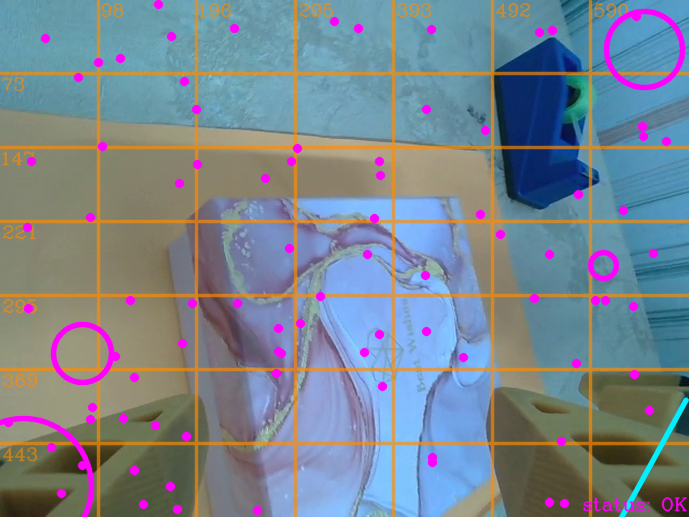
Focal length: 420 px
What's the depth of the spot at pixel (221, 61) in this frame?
about 24.9 cm
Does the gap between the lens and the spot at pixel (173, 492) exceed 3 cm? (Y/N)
Y
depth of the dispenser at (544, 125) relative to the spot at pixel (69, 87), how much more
about 20.5 cm
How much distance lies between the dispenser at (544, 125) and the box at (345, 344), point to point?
about 33.9 cm
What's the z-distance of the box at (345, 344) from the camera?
about 17.5 cm
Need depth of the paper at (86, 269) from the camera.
about 18.4 cm
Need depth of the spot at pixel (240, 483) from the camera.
about 15.5 cm
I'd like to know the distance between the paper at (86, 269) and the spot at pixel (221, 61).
about 14.4 cm
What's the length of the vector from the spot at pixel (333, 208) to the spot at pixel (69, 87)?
about 13.8 cm
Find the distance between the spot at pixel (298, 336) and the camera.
about 16.3 cm
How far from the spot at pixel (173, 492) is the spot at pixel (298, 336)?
about 8.7 cm
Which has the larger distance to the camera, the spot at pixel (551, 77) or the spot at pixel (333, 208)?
the spot at pixel (551, 77)
